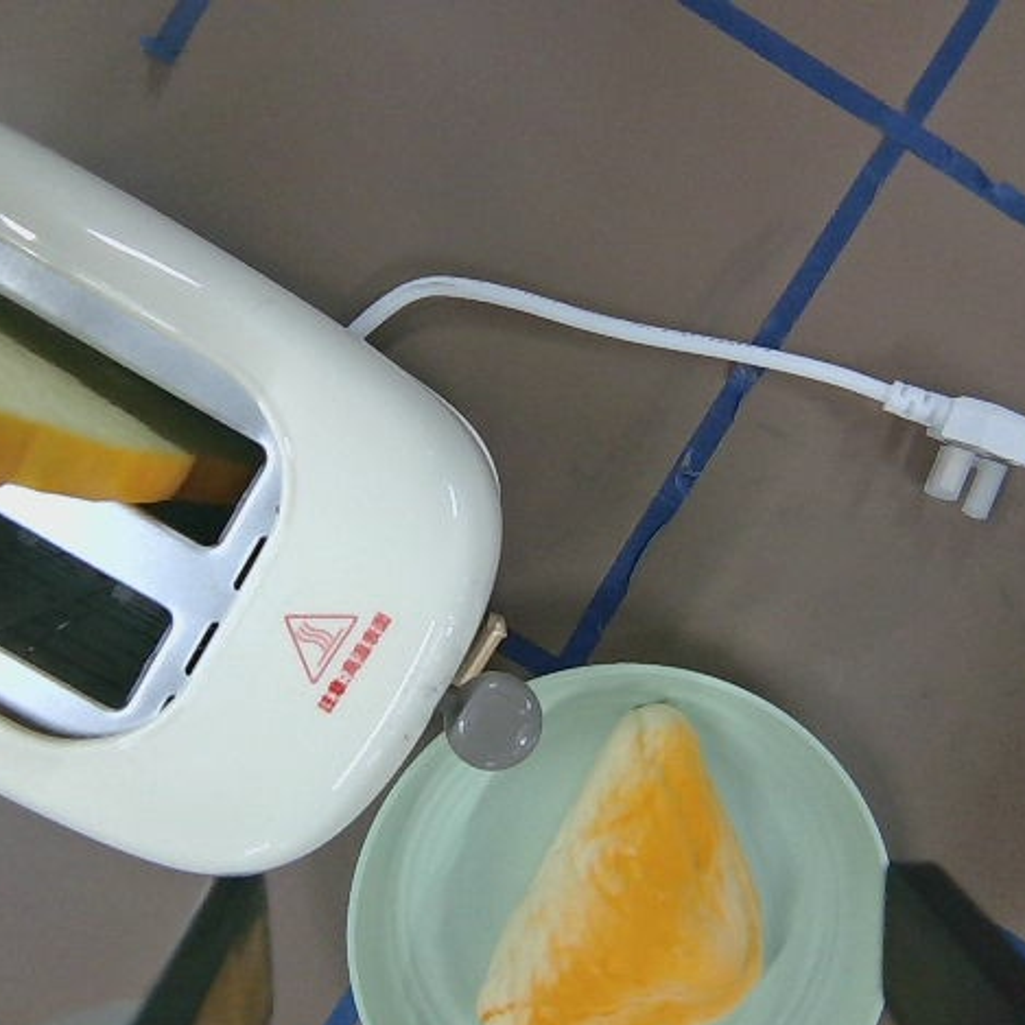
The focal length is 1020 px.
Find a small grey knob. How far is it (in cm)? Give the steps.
Location: (492, 711)
Opposite edges: (472, 678), (513, 765)
Apparent size = √((513 − 472)² + (765 − 678)²) = 96 px
Physical size ≈ 2.4 cm
Depth = focal length × physical size ÷ apparent size = 1020 × 2.4 ÷ 96 = 25.5 cm
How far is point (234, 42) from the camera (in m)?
0.364
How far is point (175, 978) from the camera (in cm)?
11.7
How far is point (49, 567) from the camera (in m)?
0.262
